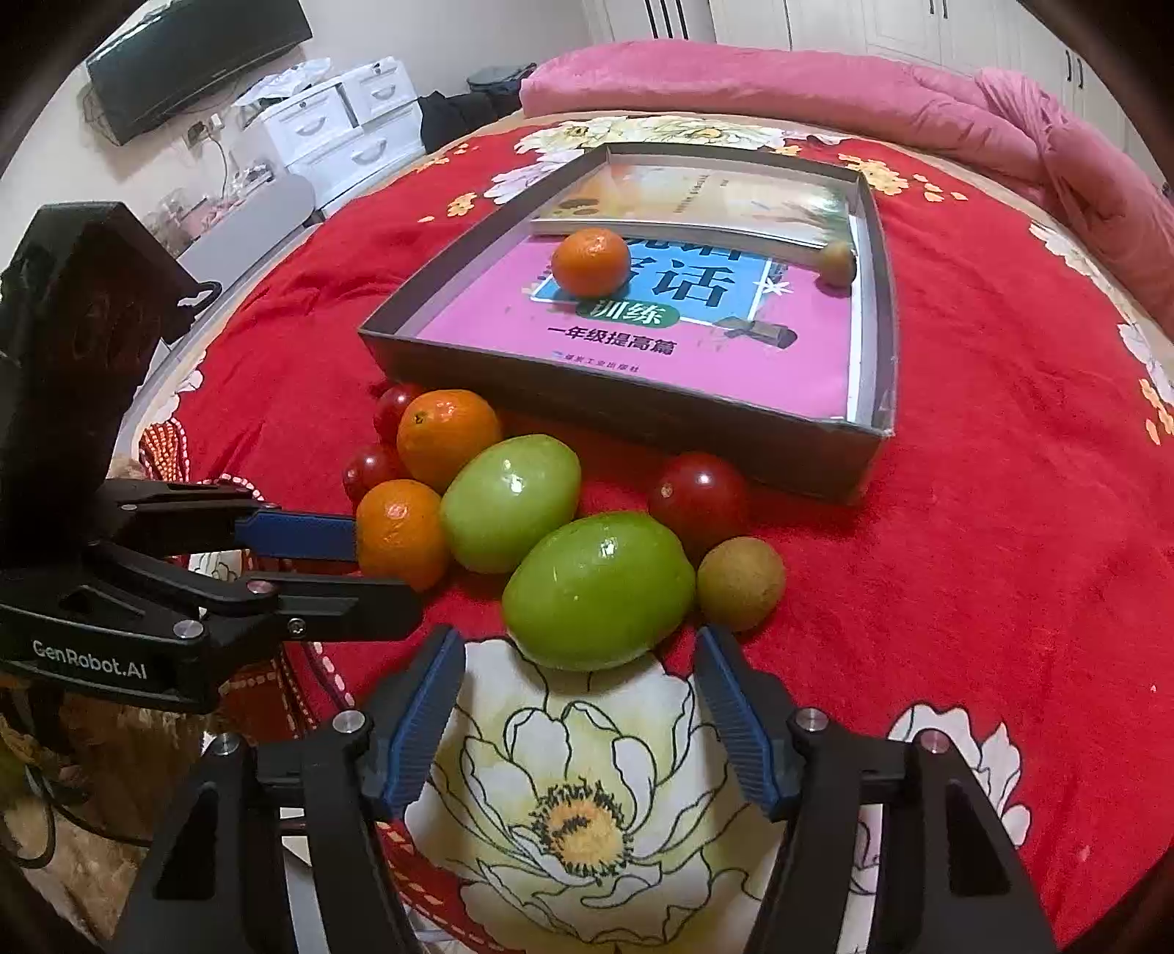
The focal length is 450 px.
Determine the physical width of the green fruit @ [605, 588].
2.0 inches
How far off is the orange @ [446, 428] from the green fruit @ [605, 588]?
3.2 inches
Which is nearest the camera out of the orange @ [446, 428] and the green fruit @ [605, 588]?
The green fruit
